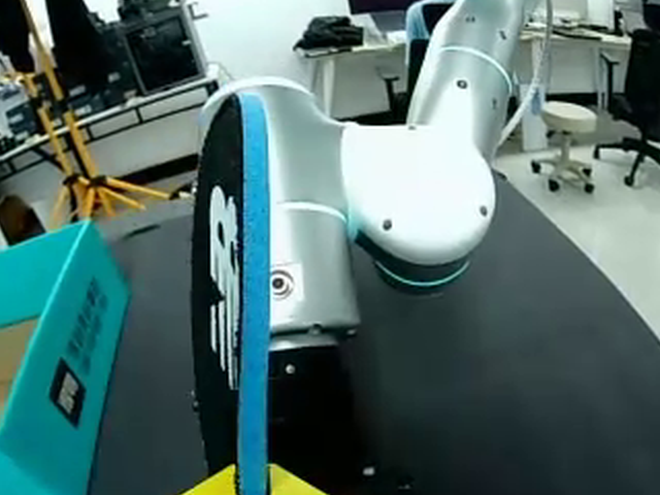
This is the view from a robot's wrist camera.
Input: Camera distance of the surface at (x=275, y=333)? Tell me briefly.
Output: Somewhere near 24.5 centimetres.
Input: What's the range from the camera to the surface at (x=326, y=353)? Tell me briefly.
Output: About 25.7 centimetres.
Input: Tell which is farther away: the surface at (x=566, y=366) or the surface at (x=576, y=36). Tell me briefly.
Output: The more distant is the surface at (x=576, y=36).
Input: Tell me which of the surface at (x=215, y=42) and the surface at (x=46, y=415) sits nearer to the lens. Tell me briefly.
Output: That would be the surface at (x=46, y=415).
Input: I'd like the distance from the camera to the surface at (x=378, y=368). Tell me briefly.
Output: About 44.3 centimetres from the camera.
